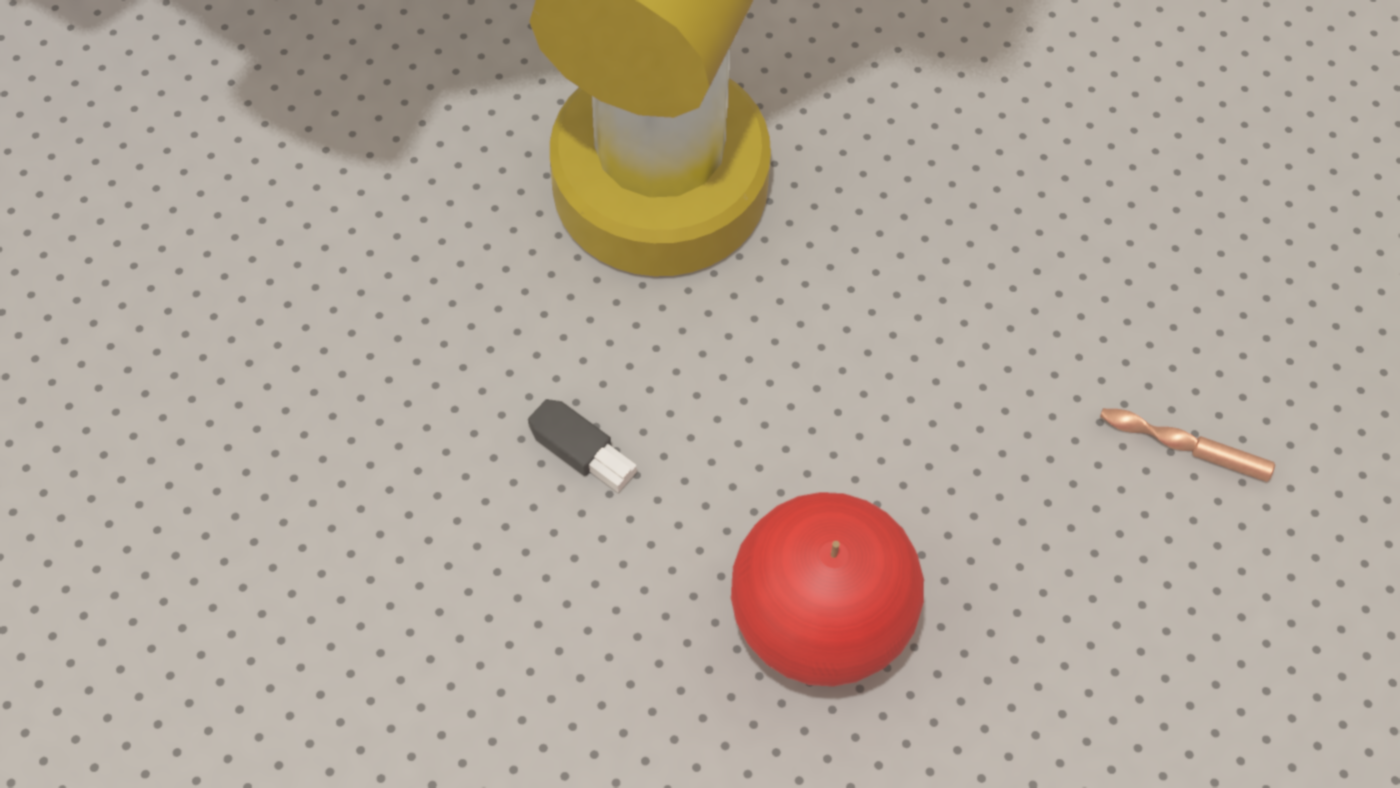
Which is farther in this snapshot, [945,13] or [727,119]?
[945,13]

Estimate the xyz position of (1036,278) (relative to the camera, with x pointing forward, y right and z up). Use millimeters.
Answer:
(871, 143, 49)

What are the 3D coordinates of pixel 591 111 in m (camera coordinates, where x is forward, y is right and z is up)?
(0.863, -0.046, 0.119)

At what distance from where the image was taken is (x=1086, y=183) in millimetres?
893

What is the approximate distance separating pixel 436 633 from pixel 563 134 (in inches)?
8.48

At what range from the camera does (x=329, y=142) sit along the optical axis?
2.937 feet

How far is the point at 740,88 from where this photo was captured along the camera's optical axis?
2.863ft

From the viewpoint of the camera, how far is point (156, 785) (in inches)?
30.14

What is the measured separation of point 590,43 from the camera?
74.4cm

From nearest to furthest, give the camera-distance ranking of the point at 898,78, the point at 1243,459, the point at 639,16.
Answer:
1. the point at 639,16
2. the point at 1243,459
3. the point at 898,78

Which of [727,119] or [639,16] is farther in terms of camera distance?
[727,119]

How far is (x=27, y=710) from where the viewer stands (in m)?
0.78

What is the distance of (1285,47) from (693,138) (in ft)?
0.97

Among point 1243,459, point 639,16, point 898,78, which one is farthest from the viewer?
point 898,78

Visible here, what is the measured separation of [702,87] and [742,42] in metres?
0.19

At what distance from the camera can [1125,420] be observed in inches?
32.85

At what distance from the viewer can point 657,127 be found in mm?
799

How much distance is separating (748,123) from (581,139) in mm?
70

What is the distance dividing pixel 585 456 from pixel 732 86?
0.572 ft

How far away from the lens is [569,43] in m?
0.75

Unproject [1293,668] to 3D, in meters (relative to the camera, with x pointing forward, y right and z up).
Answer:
(0.794, 0.230, -0.106)

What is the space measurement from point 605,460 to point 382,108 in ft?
0.67
